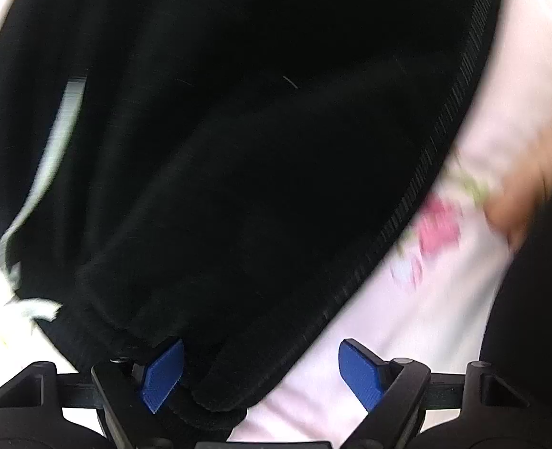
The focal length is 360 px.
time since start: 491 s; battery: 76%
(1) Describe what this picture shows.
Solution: A gripper with two fingers is over a black garment with a whitish drawstring, lying on pale pink floral fabric, with part of a person's hand at the right edge.
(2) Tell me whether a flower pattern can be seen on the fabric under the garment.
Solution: Yes, there is a flower pattern on the fabric.
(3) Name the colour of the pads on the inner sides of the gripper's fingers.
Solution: Blue.
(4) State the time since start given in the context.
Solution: The time since start is 491 s.
(5) The point at x=530, y=110 and the white drawstring at x=46, y=173: how much farther off is the second one? Round it. Use a full sentence.
Solution: In this image, the white drawstring at x=46, y=173 is behind the point at x=530, y=110 by roughly 5 cm.
(6) The pink flowered bedspread at x=441, y=323 is less than 10 cm from camera, true? (yes/no)
Solution: no
